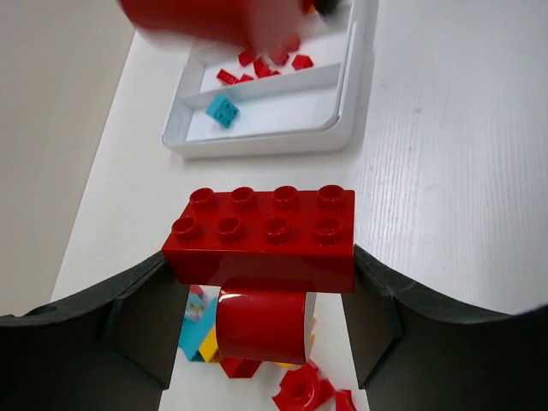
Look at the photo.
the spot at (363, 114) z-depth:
0.372 m
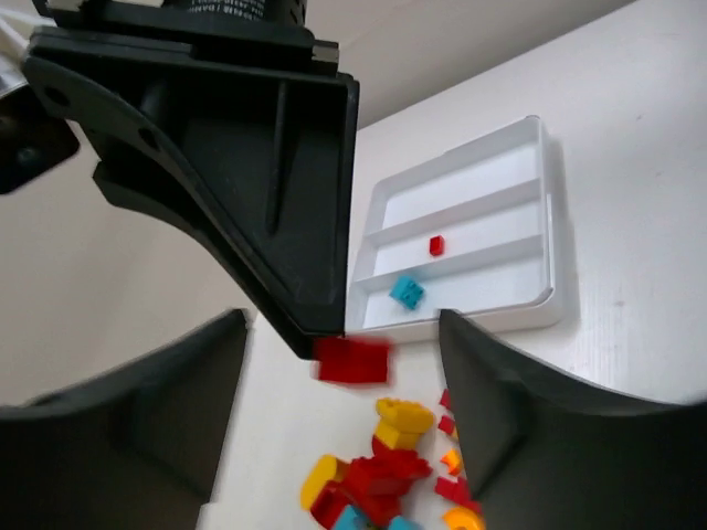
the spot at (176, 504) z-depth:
0.093 m
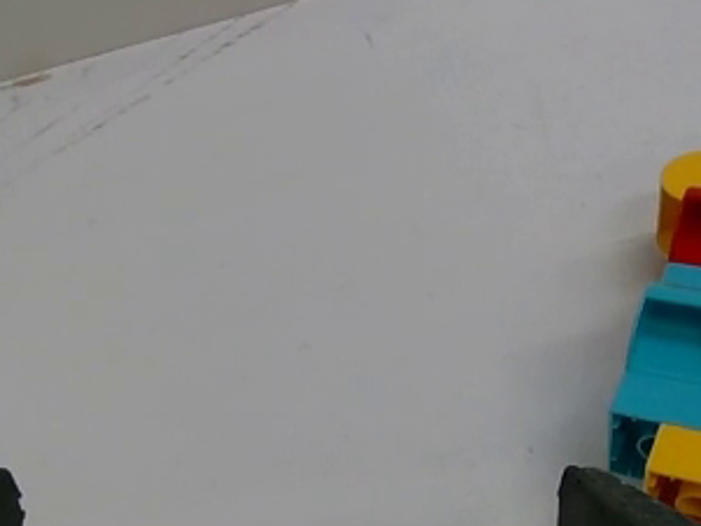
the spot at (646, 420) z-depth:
0.278 m
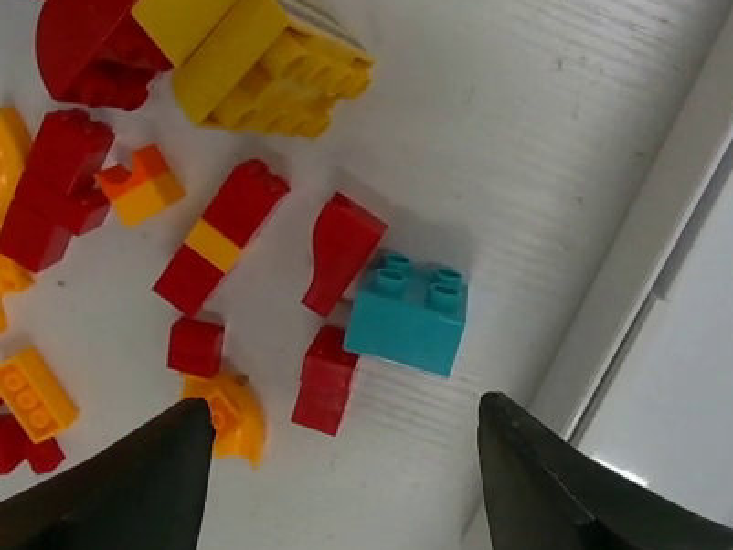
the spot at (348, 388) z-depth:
0.227 m
